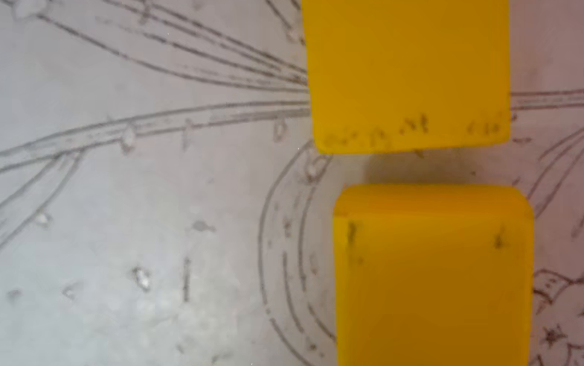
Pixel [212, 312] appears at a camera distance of 0.101m.
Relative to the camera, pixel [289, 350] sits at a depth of 0.100m.
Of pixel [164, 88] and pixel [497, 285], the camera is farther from pixel [164, 88].
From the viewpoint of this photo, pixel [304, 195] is 0.094m away.
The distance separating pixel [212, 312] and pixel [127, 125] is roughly 0.034m.
